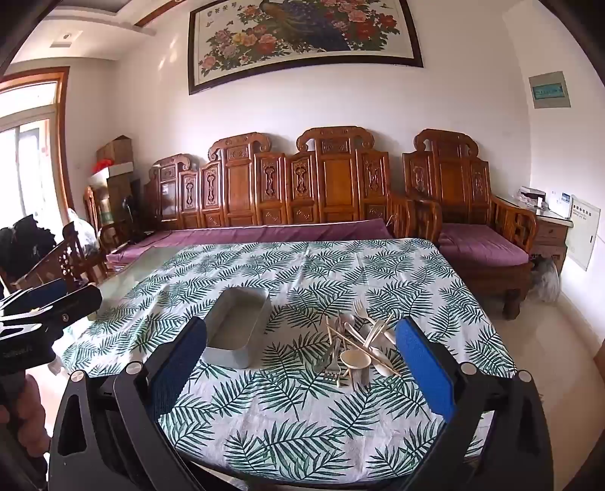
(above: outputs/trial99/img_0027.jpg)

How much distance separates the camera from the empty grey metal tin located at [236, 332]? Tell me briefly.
The depth is 49 cm.
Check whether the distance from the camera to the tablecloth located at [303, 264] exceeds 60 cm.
Yep.
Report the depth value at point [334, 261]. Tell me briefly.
Estimated at 78 cm.
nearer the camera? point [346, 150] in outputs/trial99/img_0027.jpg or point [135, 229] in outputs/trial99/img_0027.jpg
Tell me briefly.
Point [346, 150] in outputs/trial99/img_0027.jpg.
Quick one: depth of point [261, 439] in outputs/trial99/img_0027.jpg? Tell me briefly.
Somewhere near 26 cm.
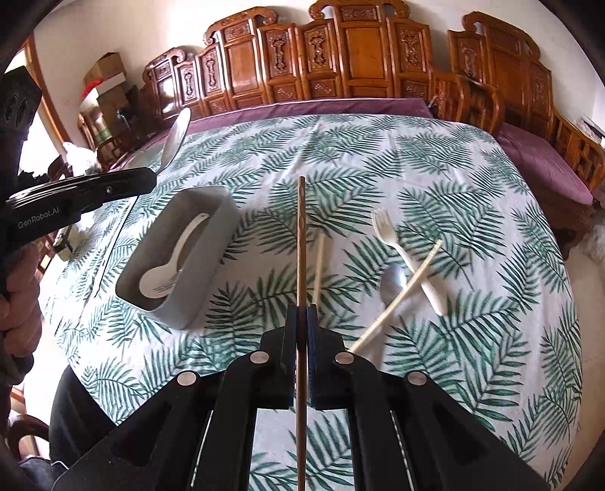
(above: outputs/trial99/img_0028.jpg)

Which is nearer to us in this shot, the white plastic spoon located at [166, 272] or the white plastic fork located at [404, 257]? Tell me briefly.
The white plastic fork, it seems.
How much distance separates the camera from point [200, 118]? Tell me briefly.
Somewhere near 133 cm.
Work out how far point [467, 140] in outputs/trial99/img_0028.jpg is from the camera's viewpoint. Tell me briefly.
Close to 41 cm.
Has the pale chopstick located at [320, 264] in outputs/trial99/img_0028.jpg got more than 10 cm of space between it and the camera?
Yep.
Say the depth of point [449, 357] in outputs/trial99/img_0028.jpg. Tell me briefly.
It's about 18 cm away.
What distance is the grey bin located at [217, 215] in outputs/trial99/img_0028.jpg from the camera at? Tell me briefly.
Close to 29 cm.
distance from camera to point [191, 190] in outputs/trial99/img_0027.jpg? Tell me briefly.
Maybe 171 cm.
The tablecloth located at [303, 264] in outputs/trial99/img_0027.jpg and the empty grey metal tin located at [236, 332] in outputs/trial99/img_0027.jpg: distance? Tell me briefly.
That's roughly 35 cm.
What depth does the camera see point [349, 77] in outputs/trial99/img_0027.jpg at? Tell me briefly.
125 cm, roughly.
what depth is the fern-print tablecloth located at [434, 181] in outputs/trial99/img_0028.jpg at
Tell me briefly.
Roughly 33 cm from the viewpoint.
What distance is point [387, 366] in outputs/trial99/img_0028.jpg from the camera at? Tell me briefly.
Around 19 cm.
